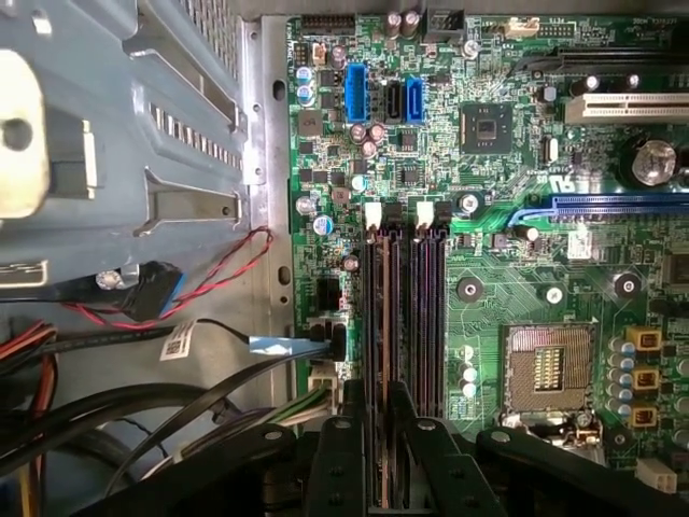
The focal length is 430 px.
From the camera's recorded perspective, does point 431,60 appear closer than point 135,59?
No

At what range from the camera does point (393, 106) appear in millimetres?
179

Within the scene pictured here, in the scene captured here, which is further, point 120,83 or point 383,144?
point 383,144

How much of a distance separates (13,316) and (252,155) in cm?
13.7

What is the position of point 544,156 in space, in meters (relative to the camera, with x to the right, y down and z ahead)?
(0.088, -0.047, 0.188)

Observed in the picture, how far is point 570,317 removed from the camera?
19.7 centimetres

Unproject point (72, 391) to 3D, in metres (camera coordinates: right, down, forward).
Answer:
(-0.131, 0.062, 0.202)

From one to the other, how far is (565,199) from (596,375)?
0.285ft

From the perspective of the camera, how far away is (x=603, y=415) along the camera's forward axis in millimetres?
203

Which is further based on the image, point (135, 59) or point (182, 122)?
point (182, 122)

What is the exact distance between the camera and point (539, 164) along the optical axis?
7.43 inches

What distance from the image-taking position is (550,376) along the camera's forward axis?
0.656 ft

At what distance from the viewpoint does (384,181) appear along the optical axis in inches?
7.36

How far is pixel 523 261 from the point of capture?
7.61 inches

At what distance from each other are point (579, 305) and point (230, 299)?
0.164 m

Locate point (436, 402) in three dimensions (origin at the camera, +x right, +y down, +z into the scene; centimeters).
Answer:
(4.2, 6.3, 19.3)

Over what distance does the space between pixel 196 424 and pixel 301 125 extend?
0.491ft

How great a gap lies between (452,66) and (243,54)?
0.305 feet

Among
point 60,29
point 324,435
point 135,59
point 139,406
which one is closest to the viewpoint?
point 60,29

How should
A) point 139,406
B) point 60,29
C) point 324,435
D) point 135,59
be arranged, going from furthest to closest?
point 139,406 > point 324,435 > point 135,59 > point 60,29

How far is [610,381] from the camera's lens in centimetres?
20.1

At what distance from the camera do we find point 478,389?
0.654 feet

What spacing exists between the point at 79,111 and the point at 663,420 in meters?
0.260
